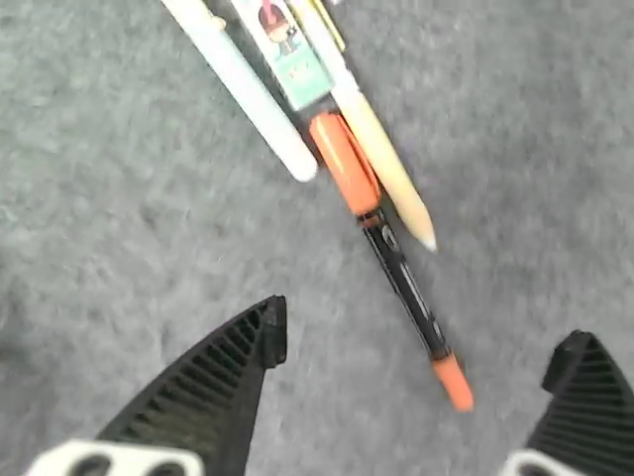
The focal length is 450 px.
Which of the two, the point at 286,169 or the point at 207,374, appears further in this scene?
the point at 286,169

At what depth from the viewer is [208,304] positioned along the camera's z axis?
0.193 metres

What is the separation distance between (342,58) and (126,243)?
0.378 ft

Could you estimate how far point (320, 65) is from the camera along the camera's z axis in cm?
17.7

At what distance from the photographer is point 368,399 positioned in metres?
0.207

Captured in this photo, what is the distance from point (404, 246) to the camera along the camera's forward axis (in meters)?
0.198

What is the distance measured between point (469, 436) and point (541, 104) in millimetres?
154

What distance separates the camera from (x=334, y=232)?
0.194 metres

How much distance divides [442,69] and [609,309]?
13.6 cm

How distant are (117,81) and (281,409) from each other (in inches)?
6.10

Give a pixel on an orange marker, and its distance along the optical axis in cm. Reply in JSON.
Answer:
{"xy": [346, 164], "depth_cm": 18.1}

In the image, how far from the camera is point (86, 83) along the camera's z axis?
17.7 cm

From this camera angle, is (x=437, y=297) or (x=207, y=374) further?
(x=437, y=297)

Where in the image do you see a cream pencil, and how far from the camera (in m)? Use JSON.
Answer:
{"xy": [386, 178], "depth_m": 0.187}

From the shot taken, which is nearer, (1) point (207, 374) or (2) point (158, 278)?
(1) point (207, 374)

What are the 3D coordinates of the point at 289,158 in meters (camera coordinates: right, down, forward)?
(-0.009, -0.030, 0.181)

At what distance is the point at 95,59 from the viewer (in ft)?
0.578

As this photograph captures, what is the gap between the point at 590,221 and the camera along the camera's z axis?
0.202 metres

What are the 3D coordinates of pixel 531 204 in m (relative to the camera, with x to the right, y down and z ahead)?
(0.097, -0.013, 0.199)
